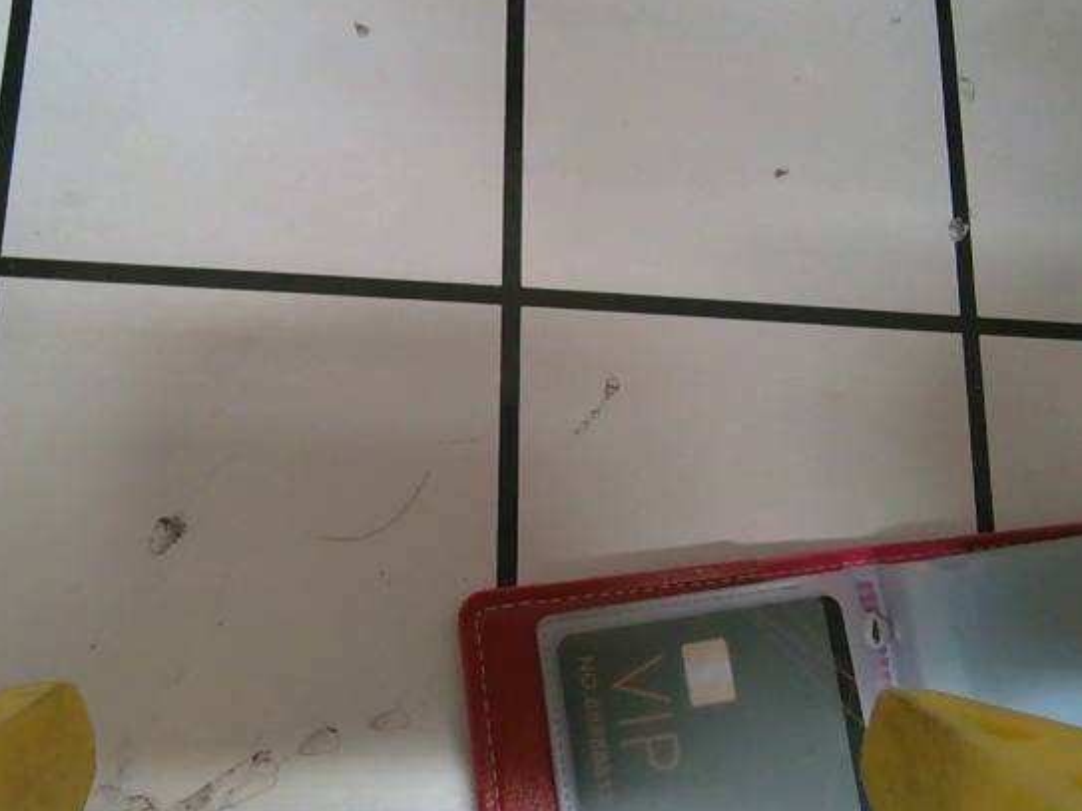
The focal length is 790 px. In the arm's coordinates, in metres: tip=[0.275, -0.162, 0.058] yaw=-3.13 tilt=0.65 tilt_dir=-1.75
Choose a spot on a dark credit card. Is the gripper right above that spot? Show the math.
Dark credit card: pixel (720, 744)
Spot straight below the gripper: (435, 675)
Gap right in the picture ≈ 0.049 m
Gap up in the picture ≈ -0.012 m
Picture right, in the arm's axes = (cos(yaw), sin(yaw)) = (cos(-3.13), sin(-3.13)) = (-1.000, -0.012)
Picture up, in the arm's axes = (-sin(yaw), cos(yaw)) = (0.012, -1.000)
Move = gap right × picture right + gap up × picture up = 0.049 × (-1.000, -0.012) + (-0.012) × (0.012, -1.000) = (-0.049, 0.011) m
Goal = tip + move = (0.275, -0.162) + (-0.049, 0.011) = (0.226, -0.151) m
Distance to move = √((-0.049)² + 0.011²) = 0.050 m
Lined up (within 0.02 m)? 0.050 ≥ 0.02, so no
